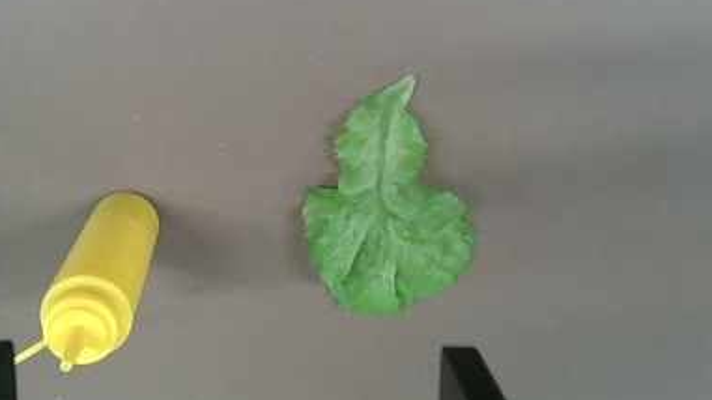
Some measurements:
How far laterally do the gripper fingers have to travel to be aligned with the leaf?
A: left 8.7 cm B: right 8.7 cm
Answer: B: right 8.7 cm
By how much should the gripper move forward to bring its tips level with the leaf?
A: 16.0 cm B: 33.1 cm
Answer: B: 33.1 cm
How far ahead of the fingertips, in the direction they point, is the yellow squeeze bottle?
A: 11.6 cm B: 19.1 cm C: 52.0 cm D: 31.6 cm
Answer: B: 19.1 cm
